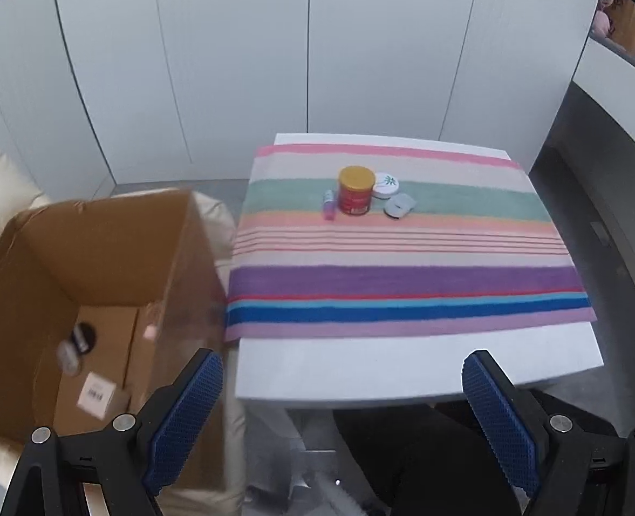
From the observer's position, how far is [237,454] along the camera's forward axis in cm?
35.6

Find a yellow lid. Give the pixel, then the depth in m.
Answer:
(356,184), 0.480 m

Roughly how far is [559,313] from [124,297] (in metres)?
0.665

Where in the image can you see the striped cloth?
(398, 277)

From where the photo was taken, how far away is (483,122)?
97.7cm

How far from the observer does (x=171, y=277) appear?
0.244 metres

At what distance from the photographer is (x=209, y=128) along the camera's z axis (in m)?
1.073

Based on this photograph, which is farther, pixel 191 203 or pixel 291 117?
pixel 291 117

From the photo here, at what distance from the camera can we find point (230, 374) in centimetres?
39.0

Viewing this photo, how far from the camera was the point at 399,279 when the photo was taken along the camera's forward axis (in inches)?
17.63

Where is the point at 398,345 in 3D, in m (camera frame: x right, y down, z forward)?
(0.099, 0.108, 0.390)

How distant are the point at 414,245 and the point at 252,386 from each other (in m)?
0.304

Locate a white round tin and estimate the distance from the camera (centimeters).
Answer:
[386, 184], 54.6 centimeters

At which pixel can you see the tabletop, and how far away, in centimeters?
(398,358), 37.9 centimeters

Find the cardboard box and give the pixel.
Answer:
[74,266]

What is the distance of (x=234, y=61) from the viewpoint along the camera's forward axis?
0.873 m

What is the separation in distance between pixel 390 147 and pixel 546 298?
1.369ft

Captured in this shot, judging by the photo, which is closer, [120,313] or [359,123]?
[120,313]

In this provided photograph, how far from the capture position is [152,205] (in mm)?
315

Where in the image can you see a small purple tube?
(329, 204)

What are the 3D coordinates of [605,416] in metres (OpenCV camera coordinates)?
(0.894, 0.499, 0.654)

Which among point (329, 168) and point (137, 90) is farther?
point (137, 90)

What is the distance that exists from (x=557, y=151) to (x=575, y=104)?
0.322 meters
